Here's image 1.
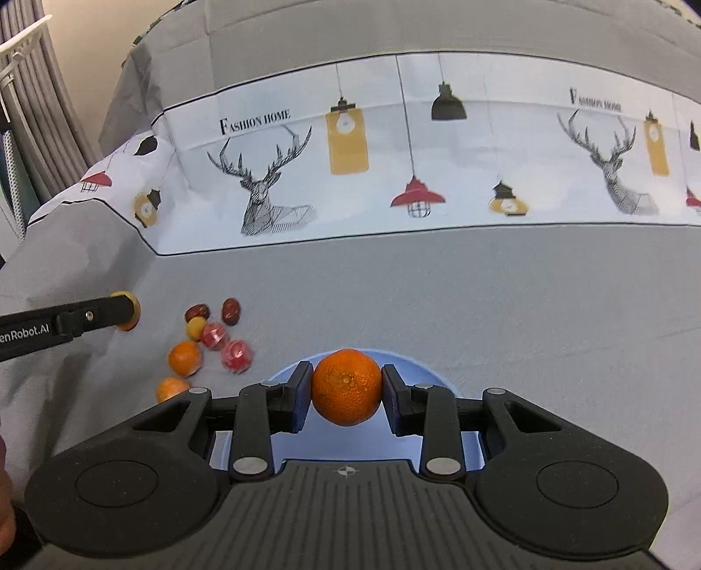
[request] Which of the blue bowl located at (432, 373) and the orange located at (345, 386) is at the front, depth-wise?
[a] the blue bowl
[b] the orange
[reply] b
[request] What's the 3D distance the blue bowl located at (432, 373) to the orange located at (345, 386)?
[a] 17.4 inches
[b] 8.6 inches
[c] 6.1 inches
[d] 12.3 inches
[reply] c
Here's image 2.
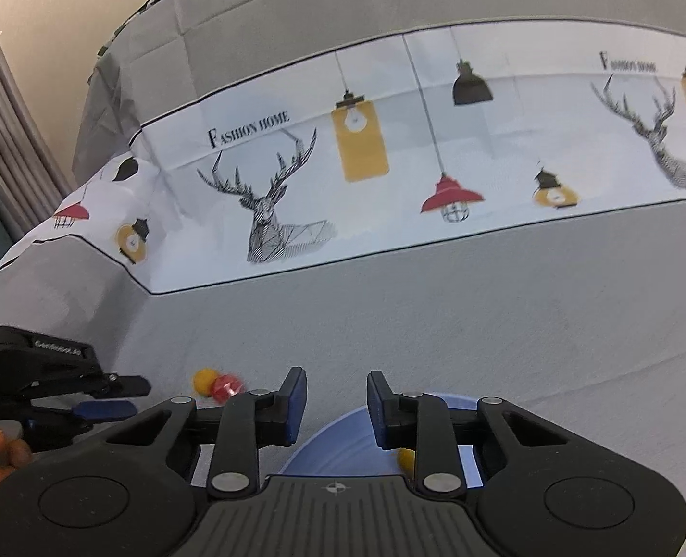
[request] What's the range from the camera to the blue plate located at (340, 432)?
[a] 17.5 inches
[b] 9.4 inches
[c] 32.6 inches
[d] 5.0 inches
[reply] b
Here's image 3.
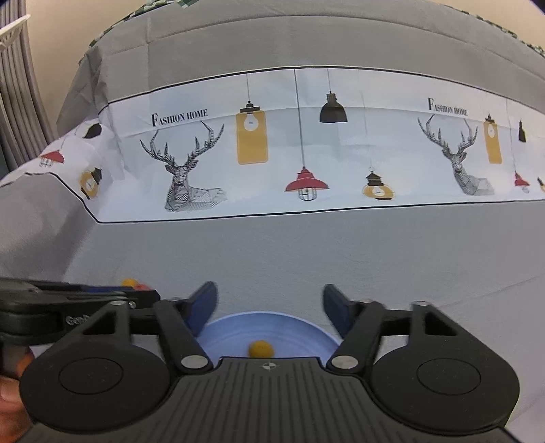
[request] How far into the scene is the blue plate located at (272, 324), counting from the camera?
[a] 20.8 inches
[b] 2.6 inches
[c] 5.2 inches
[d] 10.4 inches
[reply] d
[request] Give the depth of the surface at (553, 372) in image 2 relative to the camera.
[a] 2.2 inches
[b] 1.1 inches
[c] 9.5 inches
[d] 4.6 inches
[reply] c
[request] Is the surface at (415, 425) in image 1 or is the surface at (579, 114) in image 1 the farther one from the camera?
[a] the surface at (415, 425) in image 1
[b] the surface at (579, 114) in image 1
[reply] b
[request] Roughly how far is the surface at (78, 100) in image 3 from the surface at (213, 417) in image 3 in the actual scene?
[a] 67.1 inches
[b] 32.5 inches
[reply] b
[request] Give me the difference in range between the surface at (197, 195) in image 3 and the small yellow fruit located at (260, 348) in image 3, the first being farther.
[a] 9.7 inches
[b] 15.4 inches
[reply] a
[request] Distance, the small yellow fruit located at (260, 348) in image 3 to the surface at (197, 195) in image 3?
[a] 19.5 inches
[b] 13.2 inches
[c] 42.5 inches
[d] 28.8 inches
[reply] b
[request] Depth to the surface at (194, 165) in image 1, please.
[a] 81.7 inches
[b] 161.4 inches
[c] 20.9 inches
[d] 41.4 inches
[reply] c
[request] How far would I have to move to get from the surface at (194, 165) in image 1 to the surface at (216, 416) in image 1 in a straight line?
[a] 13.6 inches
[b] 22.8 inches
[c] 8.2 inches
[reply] b
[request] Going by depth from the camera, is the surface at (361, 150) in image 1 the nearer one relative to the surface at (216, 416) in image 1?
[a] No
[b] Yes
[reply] a
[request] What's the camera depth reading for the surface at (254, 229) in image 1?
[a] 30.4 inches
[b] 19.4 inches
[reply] b
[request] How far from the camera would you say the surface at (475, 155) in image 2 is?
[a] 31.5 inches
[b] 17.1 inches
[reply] b
